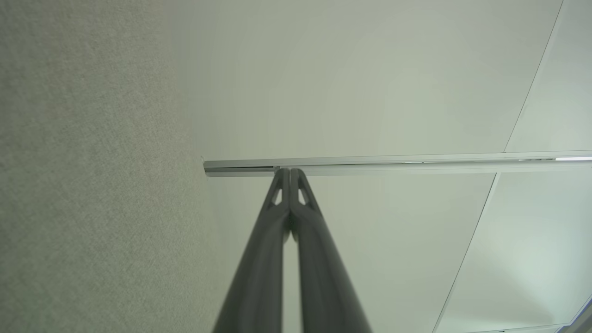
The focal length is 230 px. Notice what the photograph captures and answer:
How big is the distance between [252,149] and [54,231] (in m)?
0.598

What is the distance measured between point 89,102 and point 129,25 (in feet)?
0.356

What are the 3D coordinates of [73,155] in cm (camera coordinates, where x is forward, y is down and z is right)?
(15.7, -0.2, -15.9)

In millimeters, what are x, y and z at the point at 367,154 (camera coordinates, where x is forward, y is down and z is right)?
(748, -14, 241)

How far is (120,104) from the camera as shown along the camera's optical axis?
20.9 centimetres

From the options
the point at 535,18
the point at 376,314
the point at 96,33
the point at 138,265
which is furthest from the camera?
the point at 376,314

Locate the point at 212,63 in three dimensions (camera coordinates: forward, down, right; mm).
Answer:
(612, -260, -223)

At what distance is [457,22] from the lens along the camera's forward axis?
0.568 m

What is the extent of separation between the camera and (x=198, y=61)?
609 millimetres

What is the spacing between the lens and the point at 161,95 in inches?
11.22

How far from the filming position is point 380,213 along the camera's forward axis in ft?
2.819

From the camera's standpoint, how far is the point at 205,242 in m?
0.397

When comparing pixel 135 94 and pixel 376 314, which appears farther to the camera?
pixel 376 314

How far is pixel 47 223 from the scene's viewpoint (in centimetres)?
13.6

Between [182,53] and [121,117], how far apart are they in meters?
0.476

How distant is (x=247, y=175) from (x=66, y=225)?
0.624 m

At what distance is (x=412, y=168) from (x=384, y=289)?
0.660 m

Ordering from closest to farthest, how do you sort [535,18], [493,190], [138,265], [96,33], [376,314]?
[96,33] < [138,265] < [535,18] < [493,190] < [376,314]

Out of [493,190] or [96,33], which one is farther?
[493,190]

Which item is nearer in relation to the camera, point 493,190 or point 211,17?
point 211,17

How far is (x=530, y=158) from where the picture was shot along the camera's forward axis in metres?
0.738

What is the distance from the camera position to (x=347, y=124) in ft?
2.290

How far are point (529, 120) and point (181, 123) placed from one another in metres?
0.975
